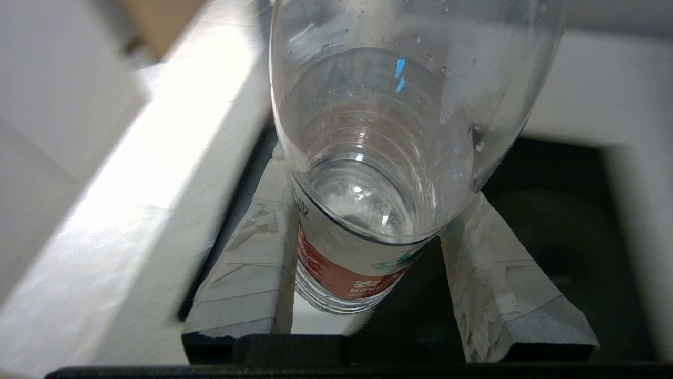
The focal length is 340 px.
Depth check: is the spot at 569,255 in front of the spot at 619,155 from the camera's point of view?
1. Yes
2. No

1

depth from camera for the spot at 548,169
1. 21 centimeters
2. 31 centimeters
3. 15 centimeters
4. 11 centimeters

2

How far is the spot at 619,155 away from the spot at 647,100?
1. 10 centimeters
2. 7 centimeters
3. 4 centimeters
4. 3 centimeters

1

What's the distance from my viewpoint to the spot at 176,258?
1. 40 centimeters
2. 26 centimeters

2

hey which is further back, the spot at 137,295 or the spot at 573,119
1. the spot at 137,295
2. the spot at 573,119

2

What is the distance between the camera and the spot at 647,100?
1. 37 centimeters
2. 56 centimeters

1

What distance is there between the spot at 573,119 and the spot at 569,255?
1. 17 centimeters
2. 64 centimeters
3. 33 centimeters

1

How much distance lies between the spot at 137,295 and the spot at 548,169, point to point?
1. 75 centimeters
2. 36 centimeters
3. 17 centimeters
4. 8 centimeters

2

